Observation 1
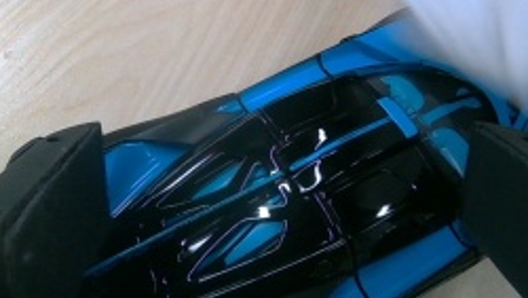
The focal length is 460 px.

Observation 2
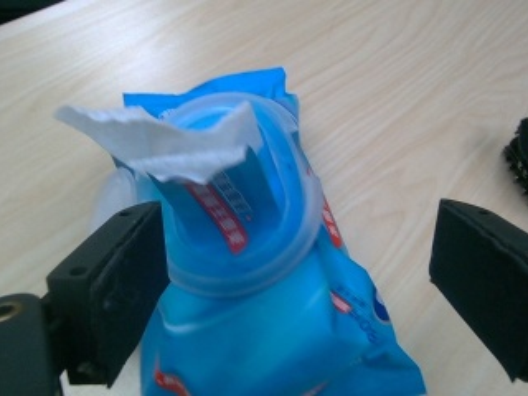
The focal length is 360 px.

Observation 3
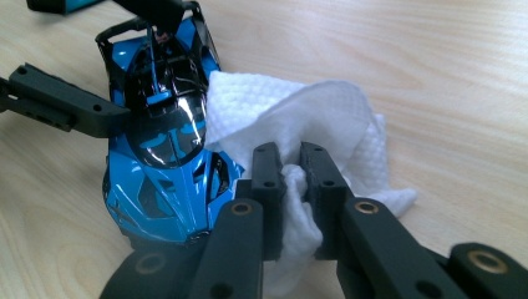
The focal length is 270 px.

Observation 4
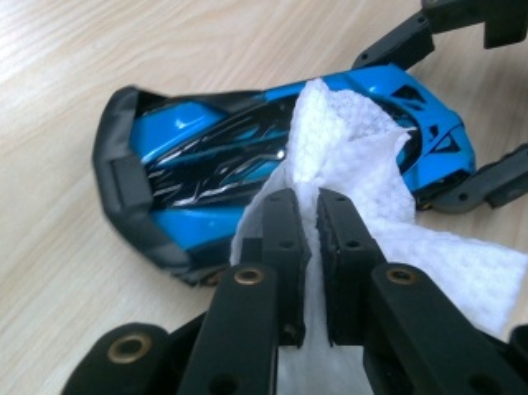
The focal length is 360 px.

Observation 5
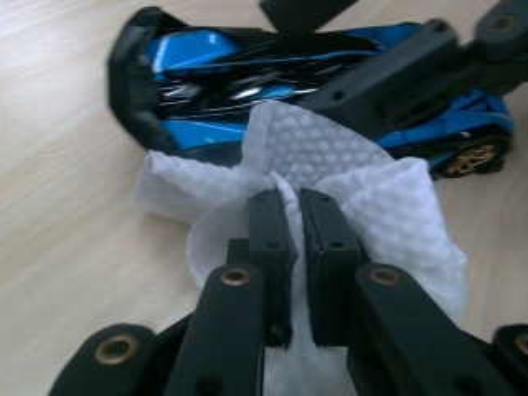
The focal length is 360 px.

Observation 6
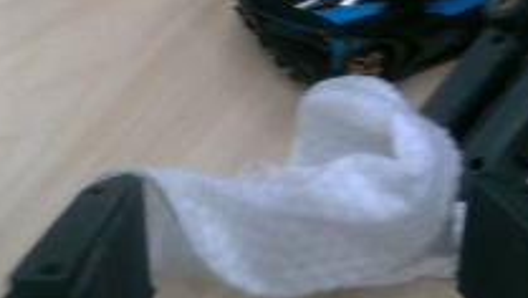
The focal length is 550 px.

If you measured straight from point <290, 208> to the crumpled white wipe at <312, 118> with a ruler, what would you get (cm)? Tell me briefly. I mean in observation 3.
I get 3.2 centimeters.
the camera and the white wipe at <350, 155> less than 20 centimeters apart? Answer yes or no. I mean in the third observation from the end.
Yes
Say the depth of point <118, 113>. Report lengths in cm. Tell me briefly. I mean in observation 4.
I'd estimate 11.4 centimeters.
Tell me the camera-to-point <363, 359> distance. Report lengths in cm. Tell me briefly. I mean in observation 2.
Point <363, 359> sits about 13.7 centimeters away.
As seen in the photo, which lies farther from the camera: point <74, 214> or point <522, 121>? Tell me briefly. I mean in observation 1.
Point <522, 121> is farther.
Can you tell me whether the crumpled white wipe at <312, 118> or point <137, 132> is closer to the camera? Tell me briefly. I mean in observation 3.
the crumpled white wipe at <312, 118>
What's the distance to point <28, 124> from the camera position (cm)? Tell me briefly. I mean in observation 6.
Roughly 17.3 centimeters from the viewpoint.
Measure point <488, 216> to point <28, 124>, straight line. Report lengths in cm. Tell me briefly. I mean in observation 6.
Around 14.1 centimeters, point to point.
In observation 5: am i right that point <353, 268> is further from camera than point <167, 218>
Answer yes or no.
No
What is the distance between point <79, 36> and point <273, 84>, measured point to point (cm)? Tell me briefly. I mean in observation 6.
Best guess: 7.4 centimeters.
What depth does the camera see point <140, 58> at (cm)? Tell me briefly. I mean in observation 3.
Roughly 15.0 centimeters.
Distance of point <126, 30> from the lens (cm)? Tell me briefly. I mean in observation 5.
That's 11.3 centimeters.
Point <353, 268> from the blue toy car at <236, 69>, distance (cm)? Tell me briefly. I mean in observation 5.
Somewhere around 7.6 centimeters.
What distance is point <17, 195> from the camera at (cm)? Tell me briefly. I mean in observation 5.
Roughly 11.4 centimeters from the viewpoint.
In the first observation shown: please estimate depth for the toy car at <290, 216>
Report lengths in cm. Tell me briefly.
About 9.5 centimeters from the camera.
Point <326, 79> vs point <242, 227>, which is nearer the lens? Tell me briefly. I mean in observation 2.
Point <242, 227>, it seems.
